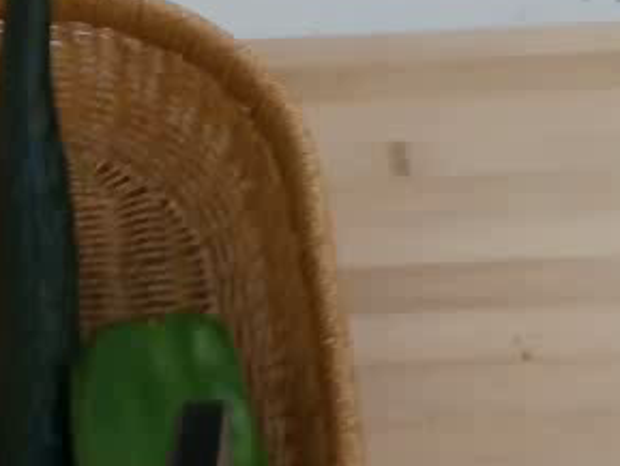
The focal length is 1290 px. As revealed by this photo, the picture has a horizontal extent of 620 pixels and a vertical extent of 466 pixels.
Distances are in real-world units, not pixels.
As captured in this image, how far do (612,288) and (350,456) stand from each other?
0.181m

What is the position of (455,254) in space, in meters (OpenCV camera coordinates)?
(0.066, 0.010, 0.592)

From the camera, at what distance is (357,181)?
0.615 meters

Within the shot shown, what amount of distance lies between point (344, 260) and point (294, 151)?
0.286ft

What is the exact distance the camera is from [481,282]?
0.583 m

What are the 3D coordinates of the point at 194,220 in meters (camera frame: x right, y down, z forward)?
(-0.051, -0.006, 0.570)

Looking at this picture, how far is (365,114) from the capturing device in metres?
0.640

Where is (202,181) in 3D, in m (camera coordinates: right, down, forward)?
(-0.048, -0.023, 0.575)

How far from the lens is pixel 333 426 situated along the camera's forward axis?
468mm

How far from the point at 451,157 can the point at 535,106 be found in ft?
0.177

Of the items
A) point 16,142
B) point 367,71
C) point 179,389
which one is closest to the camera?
point 179,389

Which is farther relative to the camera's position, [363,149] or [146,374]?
[363,149]

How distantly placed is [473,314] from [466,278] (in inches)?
0.75

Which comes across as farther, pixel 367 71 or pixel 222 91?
pixel 367 71

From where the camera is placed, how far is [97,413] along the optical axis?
459 millimetres

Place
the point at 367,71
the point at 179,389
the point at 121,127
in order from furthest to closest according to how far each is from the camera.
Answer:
the point at 367,71 > the point at 121,127 > the point at 179,389

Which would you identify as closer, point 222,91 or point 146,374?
point 146,374

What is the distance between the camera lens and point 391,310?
57.4 cm

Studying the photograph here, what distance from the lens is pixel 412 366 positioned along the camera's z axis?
0.559 meters

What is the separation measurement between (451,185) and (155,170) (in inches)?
5.52

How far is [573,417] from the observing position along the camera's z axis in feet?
1.792

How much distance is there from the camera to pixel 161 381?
465mm

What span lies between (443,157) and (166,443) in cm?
23.6
